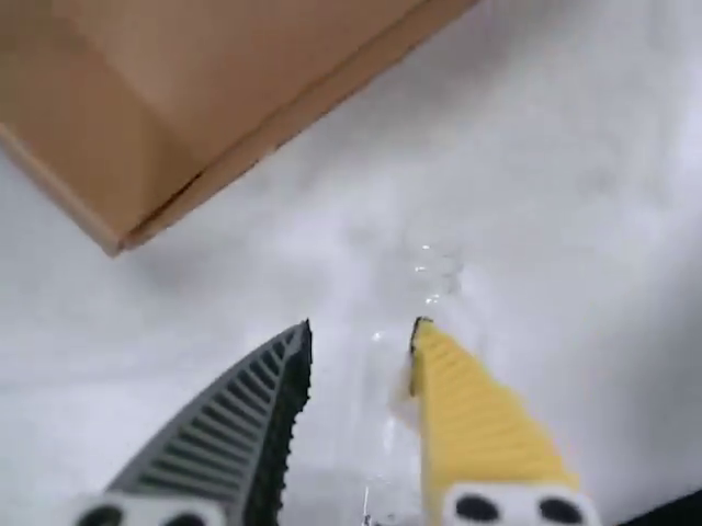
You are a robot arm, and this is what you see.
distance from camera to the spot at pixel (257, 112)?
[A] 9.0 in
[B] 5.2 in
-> B
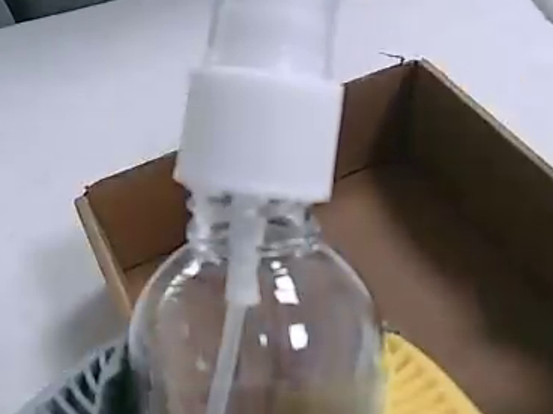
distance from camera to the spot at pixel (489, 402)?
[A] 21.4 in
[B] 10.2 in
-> B
